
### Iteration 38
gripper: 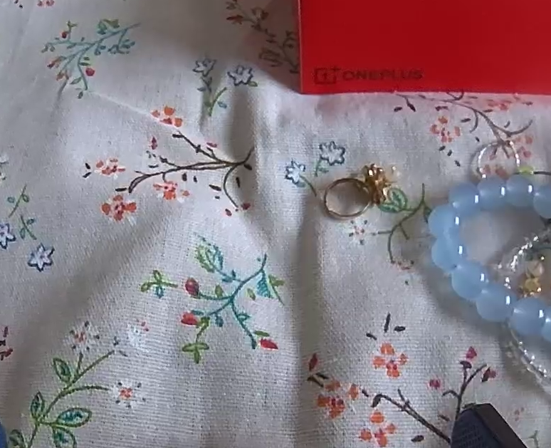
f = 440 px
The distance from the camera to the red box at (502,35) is 0.153 m.

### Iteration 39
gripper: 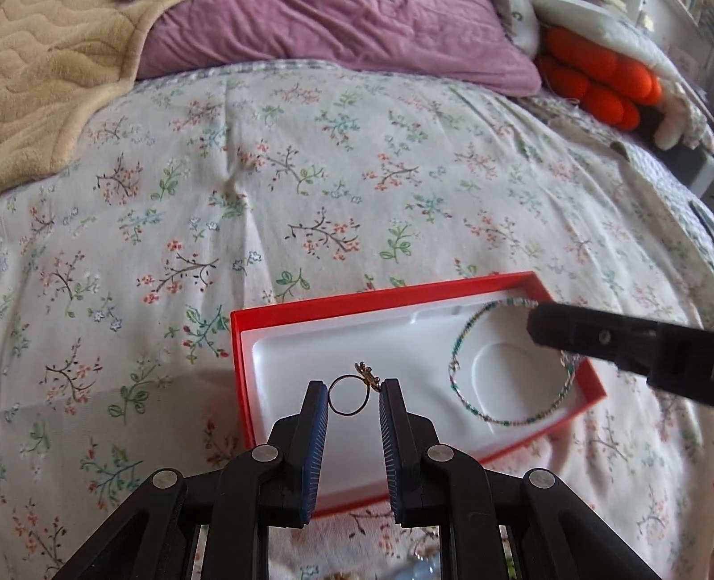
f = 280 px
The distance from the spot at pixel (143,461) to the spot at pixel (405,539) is 0.143 m.
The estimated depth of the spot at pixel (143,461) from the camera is 0.108 m.
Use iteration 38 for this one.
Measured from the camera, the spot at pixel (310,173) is 0.164 m away.
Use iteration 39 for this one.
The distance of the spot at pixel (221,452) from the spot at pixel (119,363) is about 0.080 m.
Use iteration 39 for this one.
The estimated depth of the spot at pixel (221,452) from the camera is 0.123 m.
